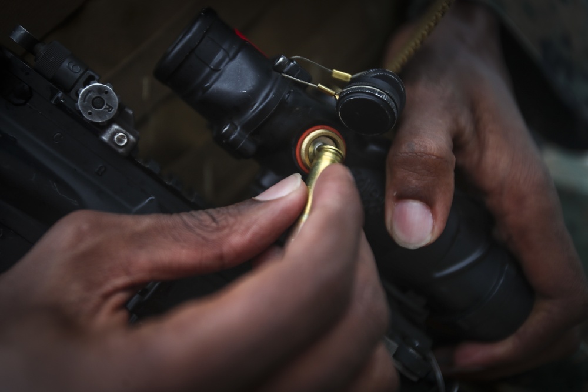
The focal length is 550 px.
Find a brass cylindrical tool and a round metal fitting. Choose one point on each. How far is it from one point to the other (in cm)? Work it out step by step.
Brass cylindrical tool: pixel (316, 169), depth ≈ 16.1 cm
Round metal fitting: pixel (318, 141), depth ≈ 17.7 cm
Difference across the image ≈ 1.0 cm
Depth difference = 17.7 - 16.1 = 1.6 cm
Distance = √(difference across the image² + depth difference²) = √(1.0² + 1.6²) = 1.9 cm
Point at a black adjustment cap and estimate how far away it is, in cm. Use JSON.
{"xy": [371, 102], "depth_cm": 16.2}
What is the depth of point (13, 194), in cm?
16.5
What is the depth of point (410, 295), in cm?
21.2
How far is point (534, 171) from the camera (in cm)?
22.1
